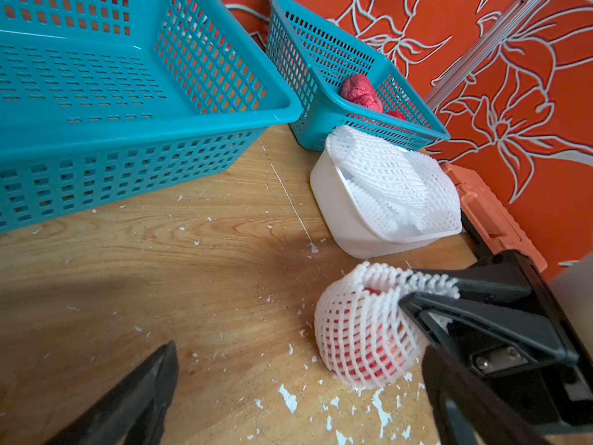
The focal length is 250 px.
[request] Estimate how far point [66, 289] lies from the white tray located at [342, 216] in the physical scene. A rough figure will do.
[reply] Just about 0.24 m.
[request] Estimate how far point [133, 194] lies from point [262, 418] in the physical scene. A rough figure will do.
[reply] Just about 0.19 m.
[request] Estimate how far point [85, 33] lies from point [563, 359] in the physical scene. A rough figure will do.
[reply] Just about 0.47 m.
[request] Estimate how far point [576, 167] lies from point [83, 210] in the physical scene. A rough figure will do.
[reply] Just about 0.86 m.
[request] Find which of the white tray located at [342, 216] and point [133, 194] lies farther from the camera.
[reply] My answer is the white tray located at [342, 216].
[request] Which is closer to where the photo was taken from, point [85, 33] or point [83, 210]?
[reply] Looks like point [83, 210].
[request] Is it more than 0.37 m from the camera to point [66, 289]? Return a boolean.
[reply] False
